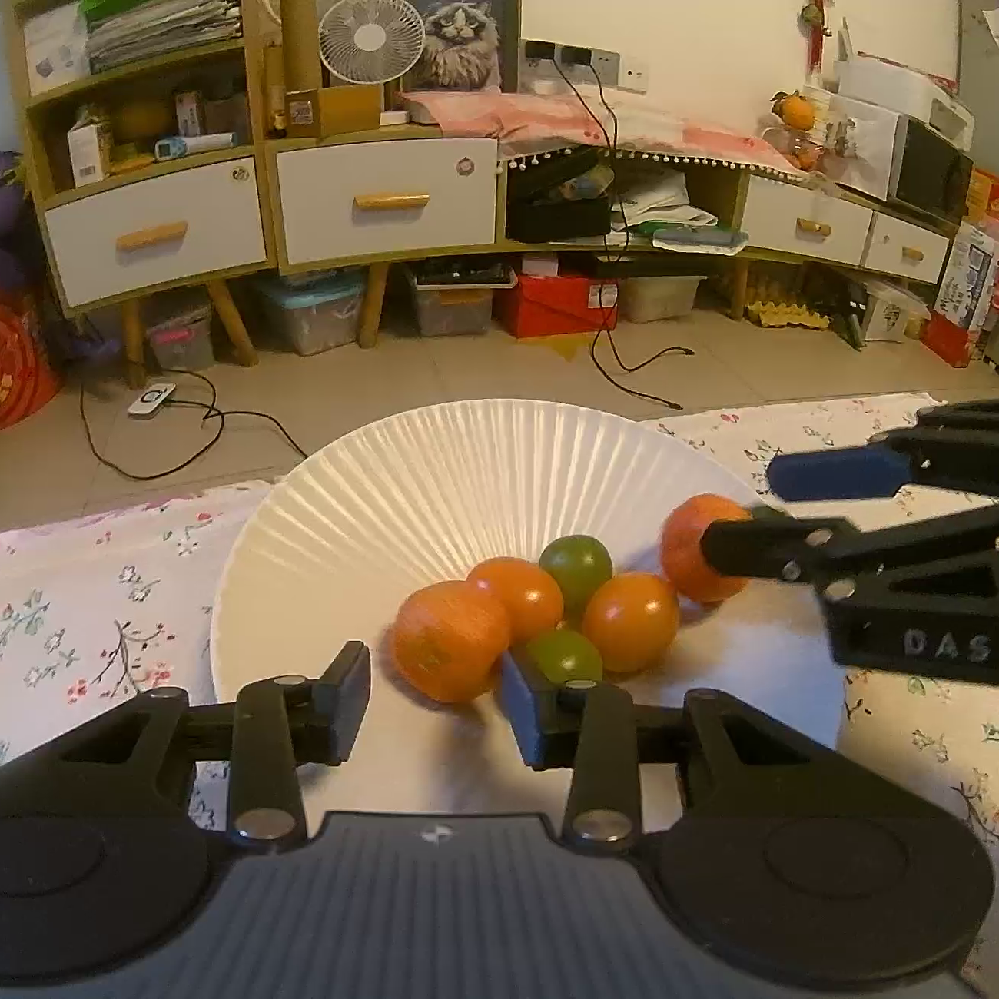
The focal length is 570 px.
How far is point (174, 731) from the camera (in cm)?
8.2
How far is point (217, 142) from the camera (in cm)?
70.9
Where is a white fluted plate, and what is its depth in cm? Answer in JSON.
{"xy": [403, 504], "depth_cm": 23.0}
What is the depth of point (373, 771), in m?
0.150
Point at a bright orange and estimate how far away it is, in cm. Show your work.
Pixel: (450, 629)
Endpoints: (425, 695), (472, 584)
Size in the image = sqrt((472 - 425)^2 + (695 - 584)^2) = 121 px
Real size ≈ 3.8 cm
Depth = focal length * real size / size in the image = 570 * 3.8 / 121 = 17.9 cm
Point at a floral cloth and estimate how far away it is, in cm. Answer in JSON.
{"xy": [28, 632], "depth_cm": 20.6}
